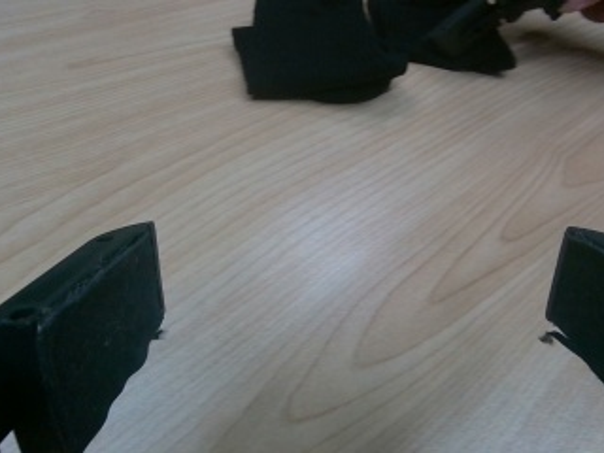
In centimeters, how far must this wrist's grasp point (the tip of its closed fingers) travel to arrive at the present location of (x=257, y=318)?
4.9

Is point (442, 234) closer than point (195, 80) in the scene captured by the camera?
Yes

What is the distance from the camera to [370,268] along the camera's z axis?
16.0 cm

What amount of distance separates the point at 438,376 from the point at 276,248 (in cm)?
7.5

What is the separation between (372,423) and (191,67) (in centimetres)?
21.5

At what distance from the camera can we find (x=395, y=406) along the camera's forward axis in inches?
4.99

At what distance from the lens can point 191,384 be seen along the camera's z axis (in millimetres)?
128

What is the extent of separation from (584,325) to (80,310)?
0.09 m

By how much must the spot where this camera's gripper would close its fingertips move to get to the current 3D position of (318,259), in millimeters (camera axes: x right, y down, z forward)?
(-7, 5, 48)

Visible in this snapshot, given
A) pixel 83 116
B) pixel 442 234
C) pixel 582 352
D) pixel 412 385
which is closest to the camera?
pixel 582 352

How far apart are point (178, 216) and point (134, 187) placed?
0.03 m

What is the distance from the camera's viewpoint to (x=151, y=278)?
0.09 m

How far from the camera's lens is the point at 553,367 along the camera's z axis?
0.14 meters

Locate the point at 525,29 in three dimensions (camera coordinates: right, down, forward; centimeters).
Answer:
(18.1, -16.0, 32.2)

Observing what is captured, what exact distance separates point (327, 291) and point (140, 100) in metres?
0.15

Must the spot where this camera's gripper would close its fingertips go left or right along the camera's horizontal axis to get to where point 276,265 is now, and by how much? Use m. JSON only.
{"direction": "left", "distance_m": 0.024}

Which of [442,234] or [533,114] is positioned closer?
[442,234]

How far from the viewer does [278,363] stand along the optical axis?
13.3 centimetres

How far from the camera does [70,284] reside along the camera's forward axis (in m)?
0.07

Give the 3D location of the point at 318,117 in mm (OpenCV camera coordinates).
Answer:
(9, -59, 221)

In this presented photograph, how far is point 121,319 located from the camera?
7.6 centimetres

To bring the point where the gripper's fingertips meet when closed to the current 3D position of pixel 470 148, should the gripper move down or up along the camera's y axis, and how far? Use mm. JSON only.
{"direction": "up", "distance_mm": 49}

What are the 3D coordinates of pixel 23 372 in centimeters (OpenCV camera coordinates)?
(-3.8, 2.0, 5.7)

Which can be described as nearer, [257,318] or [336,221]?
[257,318]

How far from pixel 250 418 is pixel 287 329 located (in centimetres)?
3.1

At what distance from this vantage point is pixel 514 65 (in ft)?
0.88

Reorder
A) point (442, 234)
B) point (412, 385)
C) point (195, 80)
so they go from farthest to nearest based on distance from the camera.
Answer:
point (195, 80), point (442, 234), point (412, 385)
